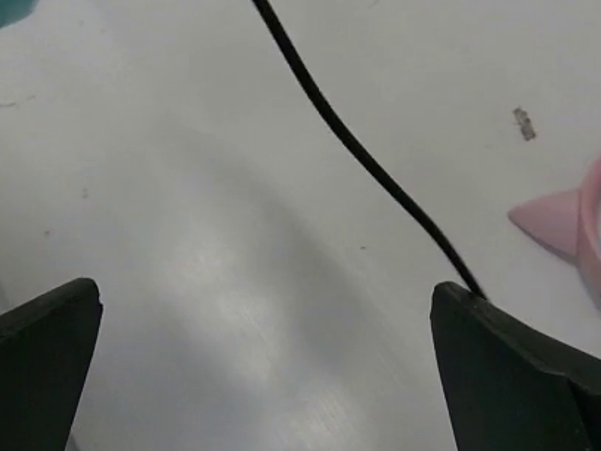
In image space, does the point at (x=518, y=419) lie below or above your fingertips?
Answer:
In the shot, the point at (x=518, y=419) is below the fingertips.
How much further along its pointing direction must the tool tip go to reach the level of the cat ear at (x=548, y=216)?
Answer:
Roughly 0.168 m ahead of the tips.
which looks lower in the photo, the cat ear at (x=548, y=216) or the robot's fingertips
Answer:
In the photo, the robot's fingertips appear lower than the cat ear at (x=548, y=216).
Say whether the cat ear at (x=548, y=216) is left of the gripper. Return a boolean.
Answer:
false
